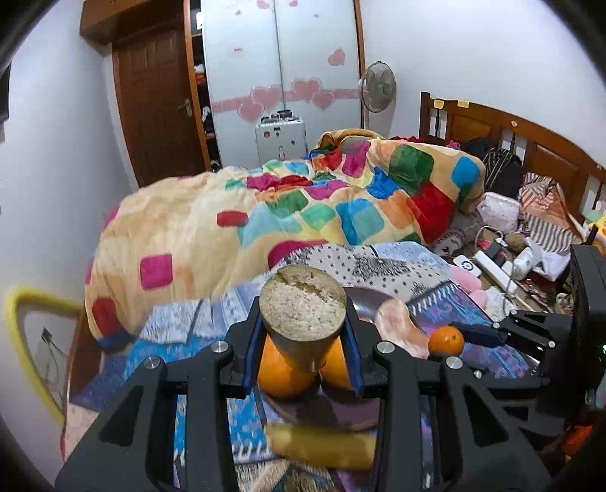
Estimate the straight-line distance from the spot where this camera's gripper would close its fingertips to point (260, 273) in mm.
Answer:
318

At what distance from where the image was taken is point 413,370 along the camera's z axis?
0.203 feet

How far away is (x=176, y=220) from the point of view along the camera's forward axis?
1.909 feet

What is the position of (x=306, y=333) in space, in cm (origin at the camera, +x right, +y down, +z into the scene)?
(0.1, 3.2, 8.0)

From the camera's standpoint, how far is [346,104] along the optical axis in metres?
1.854

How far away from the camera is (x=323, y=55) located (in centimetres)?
154.3

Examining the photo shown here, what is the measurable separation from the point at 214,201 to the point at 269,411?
2.006ft

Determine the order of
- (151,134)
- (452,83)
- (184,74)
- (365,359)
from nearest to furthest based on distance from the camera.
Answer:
(365,359) → (452,83) → (184,74) → (151,134)

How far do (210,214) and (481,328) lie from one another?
0.618 metres

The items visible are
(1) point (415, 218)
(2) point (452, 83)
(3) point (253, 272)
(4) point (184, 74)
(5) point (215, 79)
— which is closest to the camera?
(3) point (253, 272)

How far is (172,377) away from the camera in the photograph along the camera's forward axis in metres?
0.060

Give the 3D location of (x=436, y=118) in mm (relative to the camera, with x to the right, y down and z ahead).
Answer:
(912, -861, 1234)

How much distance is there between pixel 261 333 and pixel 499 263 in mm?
742

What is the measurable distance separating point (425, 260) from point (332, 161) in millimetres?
658

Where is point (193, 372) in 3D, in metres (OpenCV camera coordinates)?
(-0.036, 0.042, 0.061)

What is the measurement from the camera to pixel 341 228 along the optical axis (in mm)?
548

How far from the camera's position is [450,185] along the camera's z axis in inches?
20.91

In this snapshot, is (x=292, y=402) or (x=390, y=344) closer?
(x=390, y=344)

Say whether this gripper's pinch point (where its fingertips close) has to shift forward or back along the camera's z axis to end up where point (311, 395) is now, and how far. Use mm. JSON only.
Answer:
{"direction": "forward", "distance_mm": 76}

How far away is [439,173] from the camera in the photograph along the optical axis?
55.2 centimetres

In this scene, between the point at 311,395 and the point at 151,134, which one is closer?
the point at 311,395

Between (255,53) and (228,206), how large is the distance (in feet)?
5.381

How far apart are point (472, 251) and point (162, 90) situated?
2.753 m

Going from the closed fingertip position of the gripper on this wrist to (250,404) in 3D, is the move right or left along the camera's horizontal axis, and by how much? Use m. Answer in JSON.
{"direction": "left", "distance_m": 0.058}

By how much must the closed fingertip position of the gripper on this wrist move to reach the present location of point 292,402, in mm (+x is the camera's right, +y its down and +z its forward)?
(-11, 126, 66)

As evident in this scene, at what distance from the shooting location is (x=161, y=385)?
5.4 cm

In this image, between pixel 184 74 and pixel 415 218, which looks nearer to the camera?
pixel 415 218
